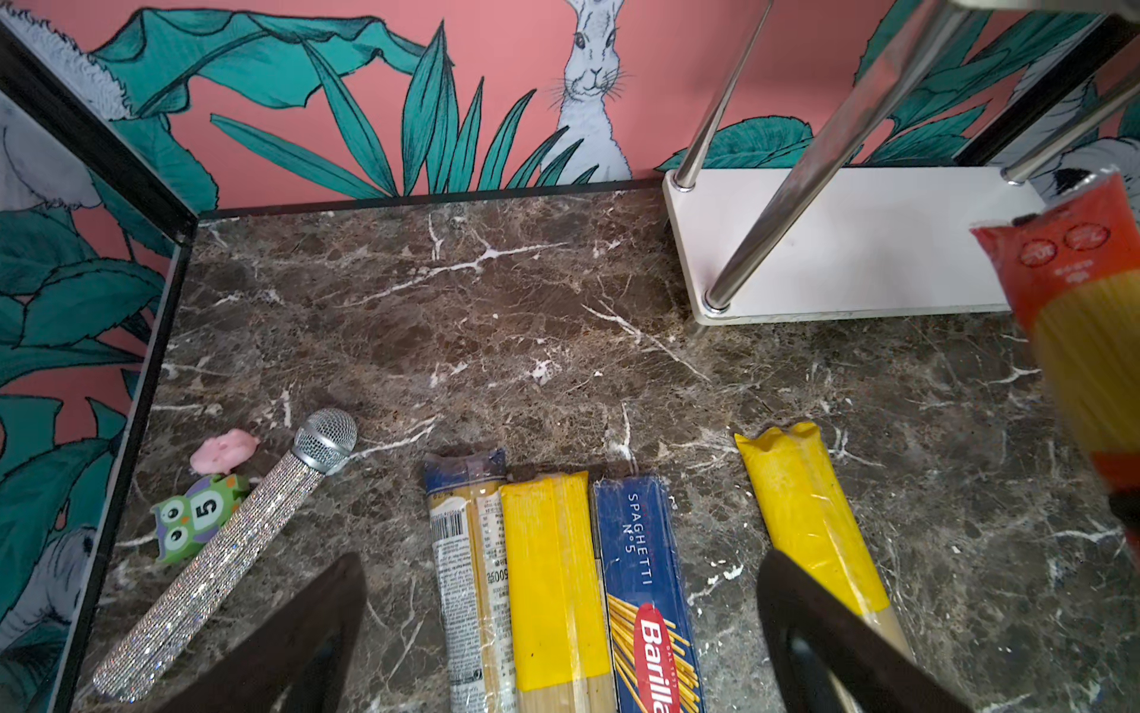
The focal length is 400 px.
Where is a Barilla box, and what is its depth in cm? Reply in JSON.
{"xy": [651, 637], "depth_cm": 32.0}
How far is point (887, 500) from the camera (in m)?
0.42
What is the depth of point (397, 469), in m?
0.40
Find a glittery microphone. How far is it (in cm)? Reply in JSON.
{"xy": [128, 672], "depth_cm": 29.1}
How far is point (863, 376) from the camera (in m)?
0.47
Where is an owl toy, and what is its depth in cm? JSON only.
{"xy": [192, 516], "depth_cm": 35.0}
